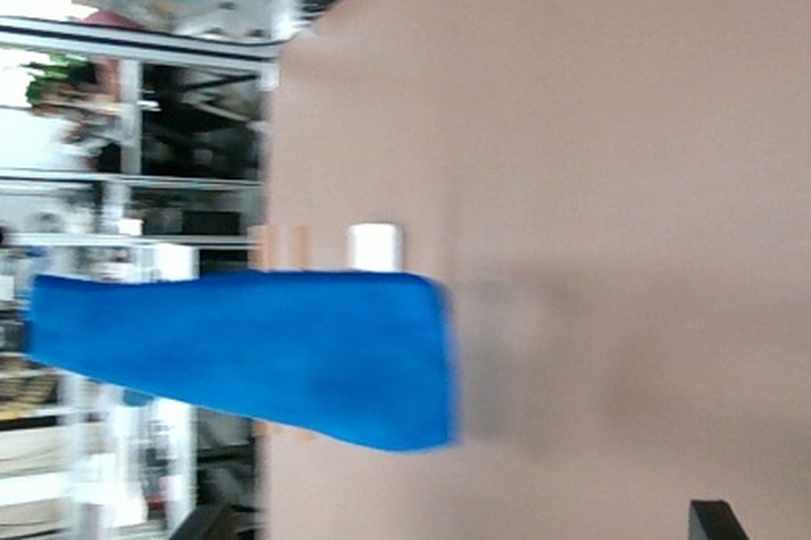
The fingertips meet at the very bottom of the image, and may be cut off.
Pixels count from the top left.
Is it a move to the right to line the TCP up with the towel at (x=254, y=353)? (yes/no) no
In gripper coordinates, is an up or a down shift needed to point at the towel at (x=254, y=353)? down
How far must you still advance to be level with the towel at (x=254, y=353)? about 39.8 centimetres
